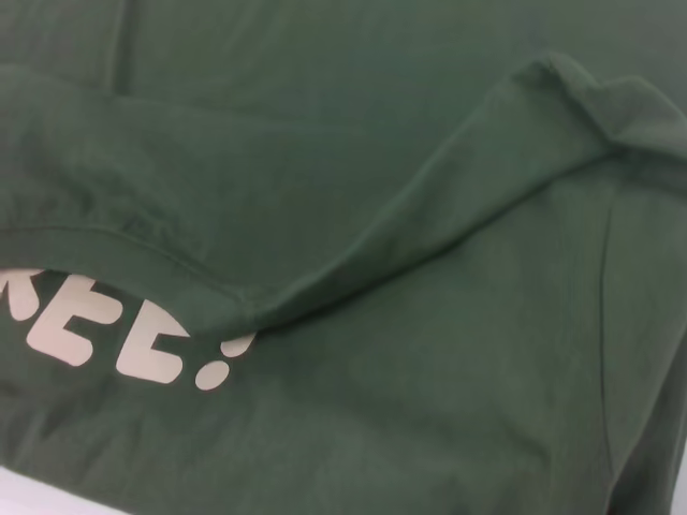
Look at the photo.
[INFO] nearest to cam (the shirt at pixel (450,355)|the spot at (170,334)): shirt at pixel (450,355)
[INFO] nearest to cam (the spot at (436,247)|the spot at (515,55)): spot at (436,247)
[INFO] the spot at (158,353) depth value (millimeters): 252
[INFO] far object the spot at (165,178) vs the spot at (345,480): spot at (165,178)
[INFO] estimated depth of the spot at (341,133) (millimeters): 283
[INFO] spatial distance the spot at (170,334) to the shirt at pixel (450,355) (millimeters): 110
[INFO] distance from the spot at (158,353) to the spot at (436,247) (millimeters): 114
